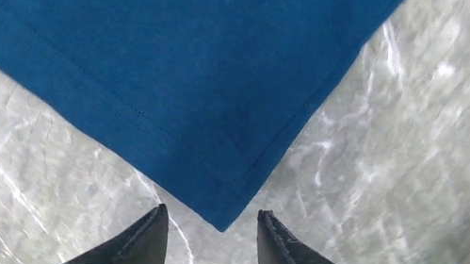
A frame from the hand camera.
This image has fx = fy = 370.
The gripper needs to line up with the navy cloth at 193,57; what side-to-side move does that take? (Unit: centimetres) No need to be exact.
Left by 1 centimetre.
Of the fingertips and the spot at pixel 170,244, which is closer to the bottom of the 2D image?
The spot at pixel 170,244 is nearer the bottom of the 2D image than the fingertips.
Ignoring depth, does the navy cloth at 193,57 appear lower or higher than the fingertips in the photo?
The navy cloth at 193,57 is higher in the photo.
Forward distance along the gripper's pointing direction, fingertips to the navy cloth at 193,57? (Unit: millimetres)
66 millimetres.
